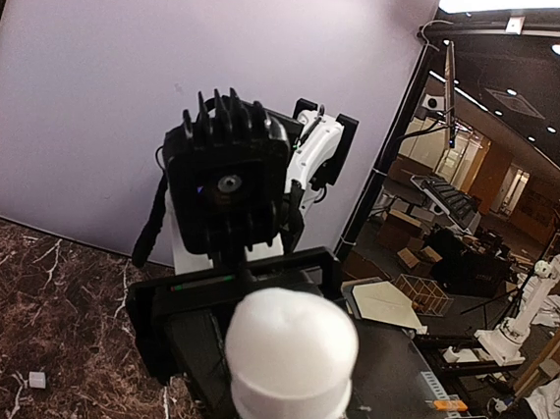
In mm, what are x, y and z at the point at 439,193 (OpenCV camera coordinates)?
(358, -35, 700)

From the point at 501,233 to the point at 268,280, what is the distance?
4664mm

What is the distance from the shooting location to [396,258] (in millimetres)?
3529

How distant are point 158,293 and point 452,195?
811 mm

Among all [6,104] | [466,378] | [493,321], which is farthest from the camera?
[493,321]

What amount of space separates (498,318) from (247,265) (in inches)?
152.85

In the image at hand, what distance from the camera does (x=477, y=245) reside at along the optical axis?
3.265 meters

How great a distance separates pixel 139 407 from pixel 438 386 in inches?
3.18

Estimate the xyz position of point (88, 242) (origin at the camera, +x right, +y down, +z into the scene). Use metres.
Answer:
(-0.489, 0.086, 0.767)

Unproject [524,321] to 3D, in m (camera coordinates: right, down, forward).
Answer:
(0.721, 0.332, 0.778)

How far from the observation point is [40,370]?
1.224ft

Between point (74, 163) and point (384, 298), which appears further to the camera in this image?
point (384, 298)

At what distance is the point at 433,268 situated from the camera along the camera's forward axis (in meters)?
3.370

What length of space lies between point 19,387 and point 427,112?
97.6 centimetres

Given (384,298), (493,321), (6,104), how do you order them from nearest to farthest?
(6,104) → (384,298) → (493,321)

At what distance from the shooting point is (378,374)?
2.139ft

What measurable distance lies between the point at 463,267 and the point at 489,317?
25.36 inches

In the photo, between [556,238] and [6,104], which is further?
[556,238]

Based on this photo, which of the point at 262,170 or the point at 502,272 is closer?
the point at 262,170

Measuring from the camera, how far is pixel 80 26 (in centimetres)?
56.6

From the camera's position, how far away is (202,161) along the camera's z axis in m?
0.103

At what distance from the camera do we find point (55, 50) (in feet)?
1.885

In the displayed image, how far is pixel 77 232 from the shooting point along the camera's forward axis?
0.750 m
